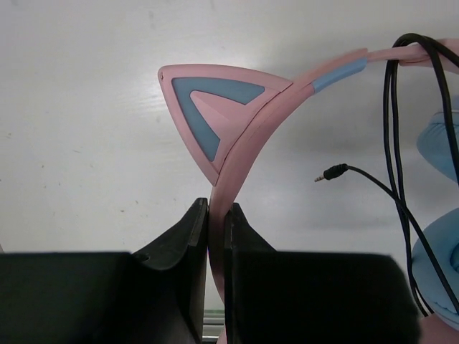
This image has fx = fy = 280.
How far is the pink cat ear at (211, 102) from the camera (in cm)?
11.0
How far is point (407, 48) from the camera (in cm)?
10.9
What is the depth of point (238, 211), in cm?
12.1
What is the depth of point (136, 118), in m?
0.322
